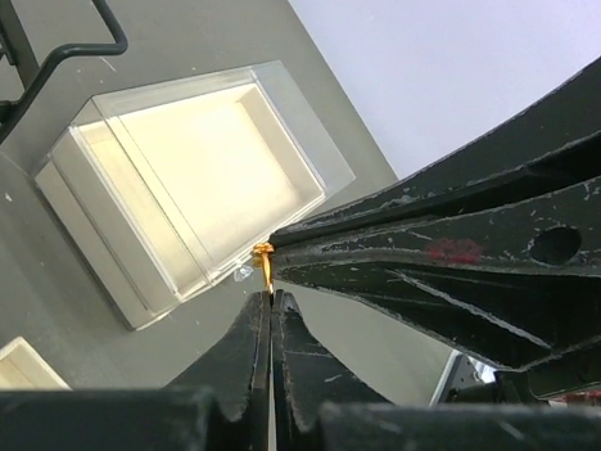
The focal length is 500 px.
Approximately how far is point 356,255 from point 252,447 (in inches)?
3.31

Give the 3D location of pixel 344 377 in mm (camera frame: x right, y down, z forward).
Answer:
(7, 25, 84)

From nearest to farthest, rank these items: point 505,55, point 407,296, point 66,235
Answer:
point 407,296 < point 66,235 < point 505,55

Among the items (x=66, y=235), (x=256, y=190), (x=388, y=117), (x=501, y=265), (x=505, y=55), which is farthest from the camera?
(x=388, y=117)

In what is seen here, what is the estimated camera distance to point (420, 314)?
15.2 centimetres

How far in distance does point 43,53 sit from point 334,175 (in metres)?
0.278

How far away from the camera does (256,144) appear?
491mm

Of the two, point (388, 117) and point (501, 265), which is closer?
point (501, 265)

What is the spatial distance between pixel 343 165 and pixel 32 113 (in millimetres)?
272

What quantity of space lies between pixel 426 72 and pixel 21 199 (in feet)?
2.171

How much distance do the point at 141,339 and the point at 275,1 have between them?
0.599 metres

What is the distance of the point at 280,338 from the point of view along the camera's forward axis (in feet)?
0.340

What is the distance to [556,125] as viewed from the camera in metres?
0.109

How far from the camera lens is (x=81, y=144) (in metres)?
0.313

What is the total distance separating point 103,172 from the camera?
315 mm

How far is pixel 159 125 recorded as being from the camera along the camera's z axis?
379 millimetres

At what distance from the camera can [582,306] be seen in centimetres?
12.4

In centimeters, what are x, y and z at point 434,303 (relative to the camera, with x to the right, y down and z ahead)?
(4.0, 2.3, 15.2)

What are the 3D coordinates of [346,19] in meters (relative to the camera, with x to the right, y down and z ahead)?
(0.075, -0.342, 0.848)

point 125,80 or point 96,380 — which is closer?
point 96,380

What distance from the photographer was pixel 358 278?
143 mm

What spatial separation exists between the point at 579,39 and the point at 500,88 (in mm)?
115

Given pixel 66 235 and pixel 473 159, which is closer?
pixel 473 159
